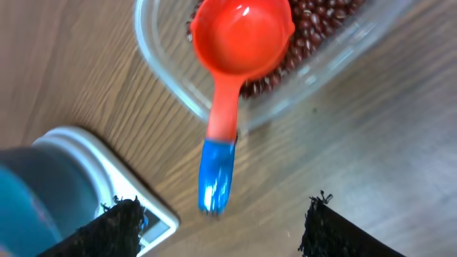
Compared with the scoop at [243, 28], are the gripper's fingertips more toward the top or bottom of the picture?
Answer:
bottom
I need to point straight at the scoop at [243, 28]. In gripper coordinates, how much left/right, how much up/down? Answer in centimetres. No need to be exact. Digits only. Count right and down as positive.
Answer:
1, -7
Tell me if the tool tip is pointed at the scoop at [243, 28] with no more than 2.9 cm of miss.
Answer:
no
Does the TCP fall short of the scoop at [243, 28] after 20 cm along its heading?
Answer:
no
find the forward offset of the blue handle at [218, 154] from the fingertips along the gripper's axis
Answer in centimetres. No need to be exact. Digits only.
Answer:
6
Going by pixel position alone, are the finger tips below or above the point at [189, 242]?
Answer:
above
